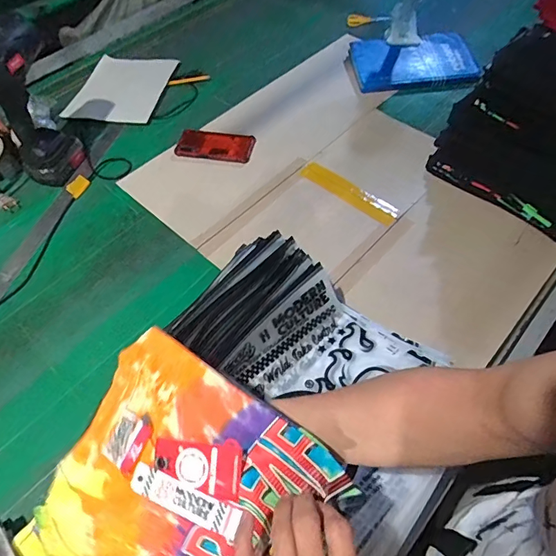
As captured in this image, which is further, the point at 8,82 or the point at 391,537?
the point at 8,82

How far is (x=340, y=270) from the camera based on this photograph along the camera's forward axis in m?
0.75

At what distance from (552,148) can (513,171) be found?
6.8 centimetres

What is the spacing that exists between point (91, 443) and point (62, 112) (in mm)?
861

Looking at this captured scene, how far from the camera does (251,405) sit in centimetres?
43.4

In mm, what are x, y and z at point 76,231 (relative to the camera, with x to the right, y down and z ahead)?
(-378, -88, 825)

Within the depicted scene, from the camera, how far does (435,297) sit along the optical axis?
74.1 centimetres

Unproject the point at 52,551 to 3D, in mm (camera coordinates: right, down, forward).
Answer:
(-242, 293, 483)

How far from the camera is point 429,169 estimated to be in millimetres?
872

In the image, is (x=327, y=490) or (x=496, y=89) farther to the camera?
(x=496, y=89)

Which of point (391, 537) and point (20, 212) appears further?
point (20, 212)

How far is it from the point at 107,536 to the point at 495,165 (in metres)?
0.79

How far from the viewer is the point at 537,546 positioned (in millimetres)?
404

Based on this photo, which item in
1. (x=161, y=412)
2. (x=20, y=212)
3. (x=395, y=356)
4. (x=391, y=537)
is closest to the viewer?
(x=161, y=412)

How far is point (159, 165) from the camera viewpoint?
0.91m

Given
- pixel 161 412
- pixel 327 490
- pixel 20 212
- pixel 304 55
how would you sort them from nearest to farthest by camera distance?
pixel 327 490, pixel 161 412, pixel 20 212, pixel 304 55

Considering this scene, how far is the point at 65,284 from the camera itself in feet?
2.48

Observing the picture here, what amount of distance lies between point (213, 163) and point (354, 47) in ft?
1.61

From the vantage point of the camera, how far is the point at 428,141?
0.91 metres

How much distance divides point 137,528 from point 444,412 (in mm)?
314

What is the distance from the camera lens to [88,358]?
2.280ft

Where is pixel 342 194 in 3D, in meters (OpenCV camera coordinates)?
(0.122, -0.160, 0.835)

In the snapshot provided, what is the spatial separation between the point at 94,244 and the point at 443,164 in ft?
2.20
